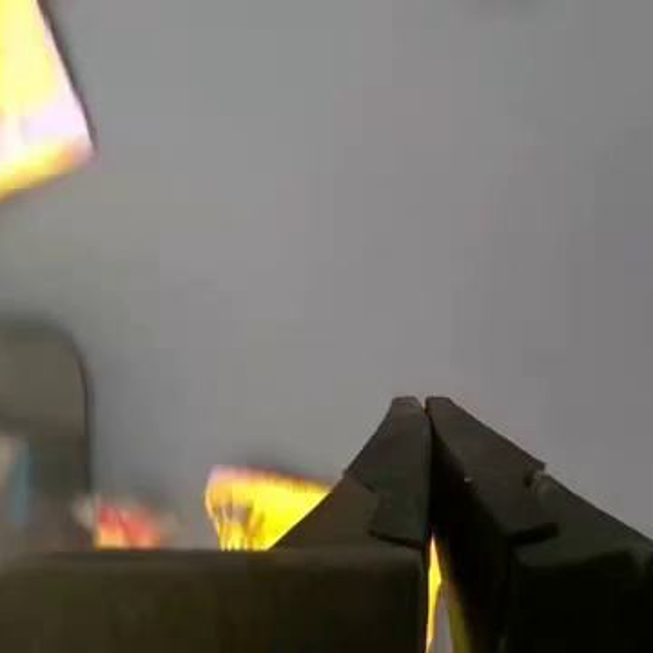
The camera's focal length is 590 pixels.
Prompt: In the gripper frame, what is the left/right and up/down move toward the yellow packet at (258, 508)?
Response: left: 4.5 centimetres; down: 6.0 centimetres

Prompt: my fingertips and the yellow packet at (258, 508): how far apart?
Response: about 9.5 centimetres

